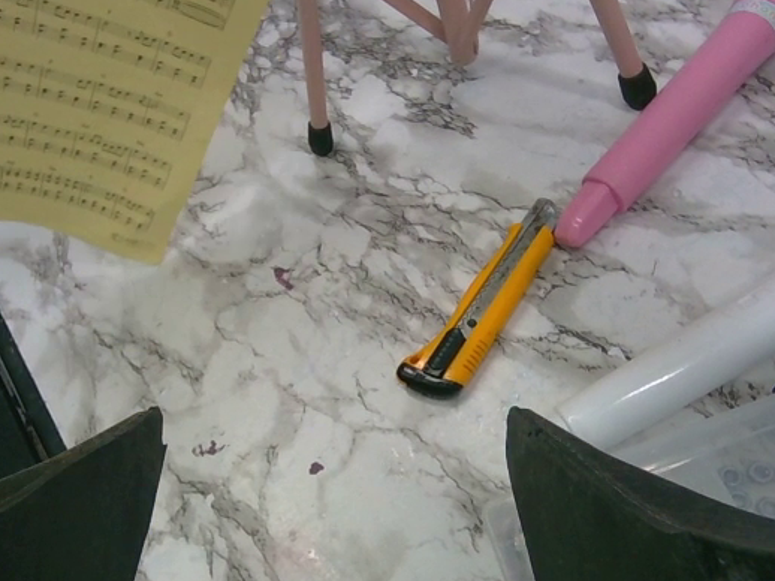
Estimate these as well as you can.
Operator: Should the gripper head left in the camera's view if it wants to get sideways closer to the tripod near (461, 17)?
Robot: no
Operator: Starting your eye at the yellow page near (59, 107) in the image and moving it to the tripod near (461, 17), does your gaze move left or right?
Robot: right
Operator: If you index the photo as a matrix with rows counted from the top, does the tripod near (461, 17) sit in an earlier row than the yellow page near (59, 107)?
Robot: yes
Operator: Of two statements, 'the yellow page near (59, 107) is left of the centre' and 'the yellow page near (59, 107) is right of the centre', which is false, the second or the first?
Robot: the second
